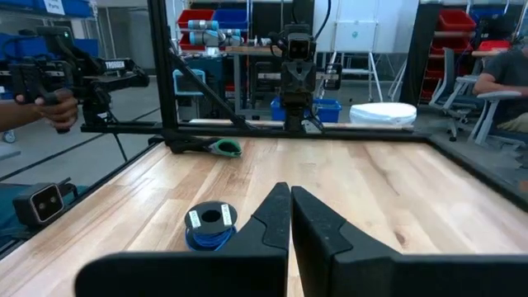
1. After a forward step of 100 mm, would the gripper's fingertips sit short of the small dark spool? Yes or no?
yes
2. Approaching the small dark spool: gripper down or up in the image?
down
3. I need the blue coil lined up with the gripper without moving the gripper. Should I move it left or right, as it appears in the image?
right
4. If the goal is to move the gripper away from the small dark spool, is the correct sideways direction left or right?
right
5. Would 200 mm of travel straight ahead put the fingertips further forward than the blue coil? Yes or no?
yes
